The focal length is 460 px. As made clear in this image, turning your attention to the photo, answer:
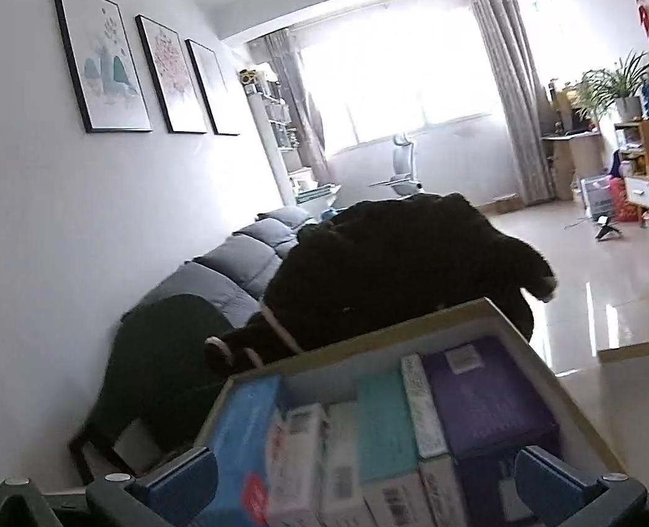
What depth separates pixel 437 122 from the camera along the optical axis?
170.05 inches

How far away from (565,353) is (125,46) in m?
2.341

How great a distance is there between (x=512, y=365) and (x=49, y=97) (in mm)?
1564

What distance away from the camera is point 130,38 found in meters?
1.892

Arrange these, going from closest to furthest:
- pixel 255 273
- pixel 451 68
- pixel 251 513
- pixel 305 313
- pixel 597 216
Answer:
pixel 251 513 → pixel 305 313 → pixel 255 273 → pixel 597 216 → pixel 451 68

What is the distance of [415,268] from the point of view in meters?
0.923

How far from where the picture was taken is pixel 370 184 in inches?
177.29

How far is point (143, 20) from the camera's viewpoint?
204.4 cm

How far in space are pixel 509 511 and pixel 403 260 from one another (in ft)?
2.297

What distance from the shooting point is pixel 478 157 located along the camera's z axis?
4.324 m

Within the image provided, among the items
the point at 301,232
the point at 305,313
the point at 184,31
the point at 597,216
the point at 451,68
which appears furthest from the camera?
the point at 451,68

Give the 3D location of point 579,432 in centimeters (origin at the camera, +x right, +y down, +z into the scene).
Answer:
(12.6, 8.0, 19.3)

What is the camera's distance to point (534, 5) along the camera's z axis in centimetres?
374.4

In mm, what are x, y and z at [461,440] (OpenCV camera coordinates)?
(81, 104, 252)

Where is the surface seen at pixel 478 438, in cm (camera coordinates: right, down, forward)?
(9.0, 10.1, 24.8)

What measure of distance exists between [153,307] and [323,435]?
0.910 metres

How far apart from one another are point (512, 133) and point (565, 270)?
2131 mm

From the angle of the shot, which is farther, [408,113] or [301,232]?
[408,113]

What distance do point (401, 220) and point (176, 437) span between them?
868 mm

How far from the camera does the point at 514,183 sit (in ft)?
14.151

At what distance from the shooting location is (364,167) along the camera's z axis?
450.1cm

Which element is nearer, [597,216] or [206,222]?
[206,222]

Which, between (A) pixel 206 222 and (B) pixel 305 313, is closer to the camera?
(B) pixel 305 313
